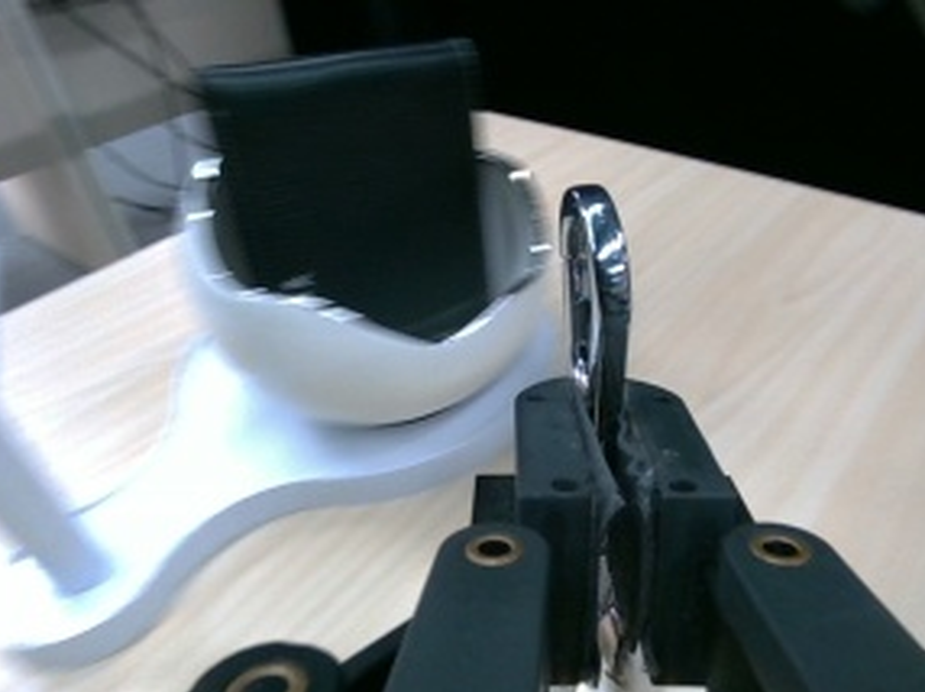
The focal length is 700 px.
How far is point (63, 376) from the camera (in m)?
0.33
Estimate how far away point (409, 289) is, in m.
0.28
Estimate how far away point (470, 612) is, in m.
0.06
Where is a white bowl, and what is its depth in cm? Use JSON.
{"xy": [357, 373], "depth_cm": 23.5}
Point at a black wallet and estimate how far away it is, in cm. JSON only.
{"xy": [347, 192], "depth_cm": 24.9}
